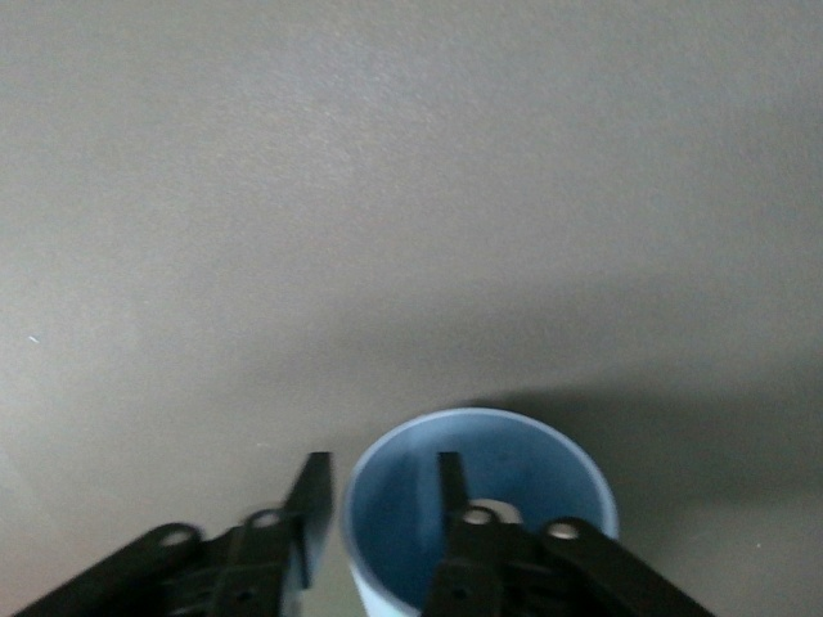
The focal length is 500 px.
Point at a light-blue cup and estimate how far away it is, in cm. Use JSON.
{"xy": [521, 463], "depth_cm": 17.1}
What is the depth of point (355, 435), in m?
0.223
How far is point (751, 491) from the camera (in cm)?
15.7
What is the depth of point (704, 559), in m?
0.172
